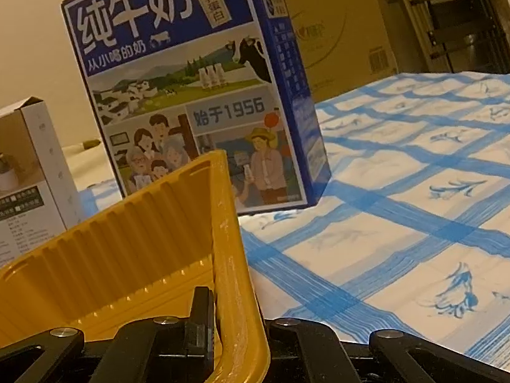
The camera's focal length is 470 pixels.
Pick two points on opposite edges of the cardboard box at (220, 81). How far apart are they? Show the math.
Real size ≈ 23.5 cm
Edge pixels: (97, 120), (300, 56)
Size in pixels = √((300 - 97)² + (120 - 56)²) = 213 px
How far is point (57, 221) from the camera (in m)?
0.520
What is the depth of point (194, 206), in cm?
32.8
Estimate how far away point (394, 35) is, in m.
1.398
